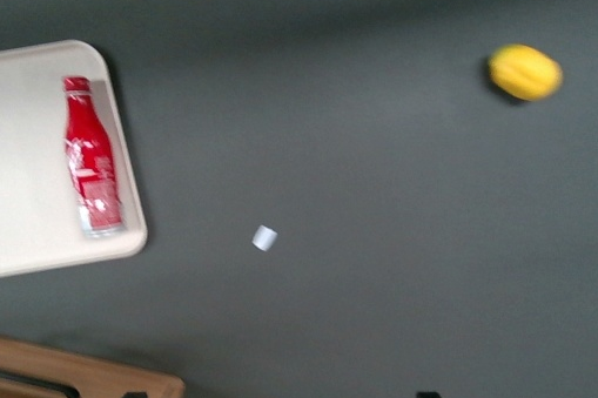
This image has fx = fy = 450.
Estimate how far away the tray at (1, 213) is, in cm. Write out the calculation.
Real size: about 27.4 cm
Opposite edges: (3, 52), (37, 270)
Size in the image = sqrt((37 - 3)^2 + (270 - 52)^2) = 221 px
Distance from the camera = focal length * real size / size in the image = 450 * 27.4 / 221 = 55.8 cm
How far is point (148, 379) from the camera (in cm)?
60.8
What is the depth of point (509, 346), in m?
0.643
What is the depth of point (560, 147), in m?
0.587
